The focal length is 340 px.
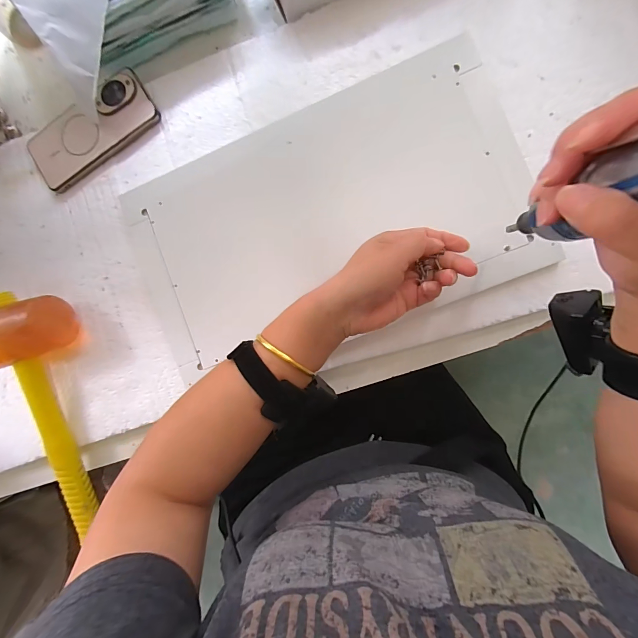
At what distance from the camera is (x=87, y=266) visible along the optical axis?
1.371 ft

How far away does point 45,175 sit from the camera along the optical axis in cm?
42.1

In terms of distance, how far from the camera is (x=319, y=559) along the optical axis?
0.20 metres

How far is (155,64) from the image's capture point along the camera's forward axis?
0.43 m

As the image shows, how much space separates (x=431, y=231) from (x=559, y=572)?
10.09 inches

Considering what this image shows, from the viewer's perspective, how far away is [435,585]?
0.19 meters

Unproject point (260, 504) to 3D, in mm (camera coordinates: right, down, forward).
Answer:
(-70, 221, 404)

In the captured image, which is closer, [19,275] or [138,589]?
[138,589]

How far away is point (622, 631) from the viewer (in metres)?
0.16

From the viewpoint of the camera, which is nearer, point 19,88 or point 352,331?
point 352,331

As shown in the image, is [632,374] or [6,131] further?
[6,131]

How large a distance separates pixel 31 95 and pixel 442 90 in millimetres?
539

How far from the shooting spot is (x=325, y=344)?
295 mm

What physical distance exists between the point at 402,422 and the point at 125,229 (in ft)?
1.43

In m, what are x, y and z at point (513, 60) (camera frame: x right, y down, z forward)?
(0.206, -0.273, 0.358)

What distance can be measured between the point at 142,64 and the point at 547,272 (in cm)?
53.1

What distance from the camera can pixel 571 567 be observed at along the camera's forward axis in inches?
7.26

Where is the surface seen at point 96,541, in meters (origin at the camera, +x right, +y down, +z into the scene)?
(-0.158, 0.158, 0.240)

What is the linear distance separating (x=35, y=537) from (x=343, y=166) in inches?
32.50

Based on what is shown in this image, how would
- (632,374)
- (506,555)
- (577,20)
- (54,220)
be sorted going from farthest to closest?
(54,220), (577,20), (632,374), (506,555)

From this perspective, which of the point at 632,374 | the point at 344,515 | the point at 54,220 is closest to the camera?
the point at 632,374

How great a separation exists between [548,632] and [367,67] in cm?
48.2

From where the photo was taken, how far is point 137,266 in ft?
1.33
